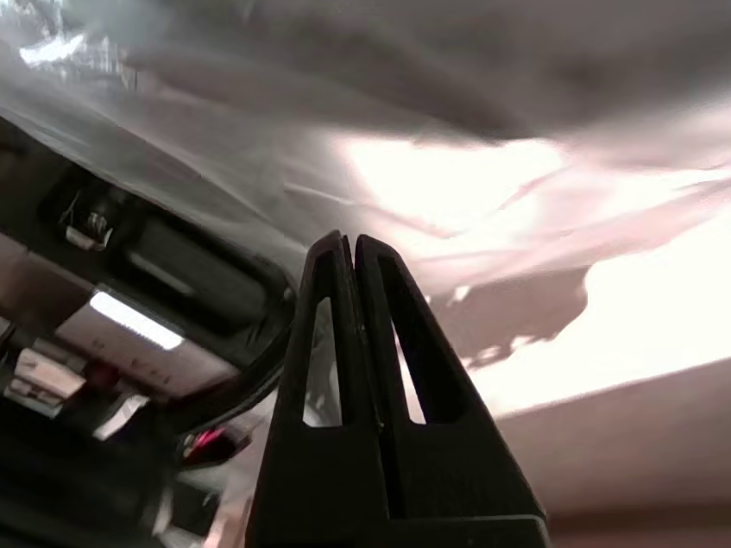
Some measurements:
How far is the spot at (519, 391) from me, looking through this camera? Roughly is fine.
81 cm
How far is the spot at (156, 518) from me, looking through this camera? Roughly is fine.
36 cm
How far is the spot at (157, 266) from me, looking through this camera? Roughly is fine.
32 cm
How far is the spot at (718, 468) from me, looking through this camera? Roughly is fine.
86 cm
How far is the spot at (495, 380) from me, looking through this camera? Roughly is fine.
79 cm
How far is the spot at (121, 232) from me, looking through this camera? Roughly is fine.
31 cm
